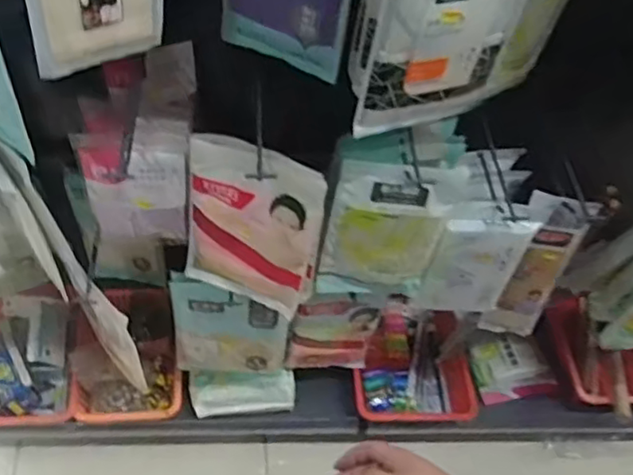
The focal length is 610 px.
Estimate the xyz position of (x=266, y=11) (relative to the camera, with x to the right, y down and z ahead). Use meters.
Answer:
(-0.062, -0.272, 0.727)

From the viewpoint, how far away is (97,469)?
1385mm

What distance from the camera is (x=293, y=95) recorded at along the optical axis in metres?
0.86

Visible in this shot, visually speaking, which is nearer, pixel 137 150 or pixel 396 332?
pixel 137 150

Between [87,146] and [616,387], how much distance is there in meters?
1.25

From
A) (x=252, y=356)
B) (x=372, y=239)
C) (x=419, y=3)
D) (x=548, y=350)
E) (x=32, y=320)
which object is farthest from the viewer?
(x=548, y=350)

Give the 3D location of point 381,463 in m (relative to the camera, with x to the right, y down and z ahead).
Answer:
(0.064, 0.232, 0.647)

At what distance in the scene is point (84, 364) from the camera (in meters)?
1.27

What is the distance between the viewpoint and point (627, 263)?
1.10m

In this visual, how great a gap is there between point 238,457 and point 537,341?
0.75 m

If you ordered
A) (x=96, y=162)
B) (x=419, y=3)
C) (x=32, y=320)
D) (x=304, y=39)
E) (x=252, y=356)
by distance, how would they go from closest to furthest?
(x=419, y=3), (x=304, y=39), (x=96, y=162), (x=252, y=356), (x=32, y=320)

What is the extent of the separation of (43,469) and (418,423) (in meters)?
0.86

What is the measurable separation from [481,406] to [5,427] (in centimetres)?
107.7

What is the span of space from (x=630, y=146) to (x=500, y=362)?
668 mm

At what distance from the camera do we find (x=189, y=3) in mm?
915

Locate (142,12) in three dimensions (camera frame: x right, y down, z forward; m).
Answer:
(-0.167, -0.217, 0.569)

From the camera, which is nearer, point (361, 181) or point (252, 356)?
point (361, 181)

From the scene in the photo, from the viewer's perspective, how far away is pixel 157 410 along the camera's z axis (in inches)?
51.58

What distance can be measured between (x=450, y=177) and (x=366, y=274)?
0.22m

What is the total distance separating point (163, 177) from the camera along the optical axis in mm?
837

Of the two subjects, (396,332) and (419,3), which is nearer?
(419,3)

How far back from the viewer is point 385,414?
1.37m

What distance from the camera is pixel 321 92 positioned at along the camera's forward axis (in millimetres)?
833
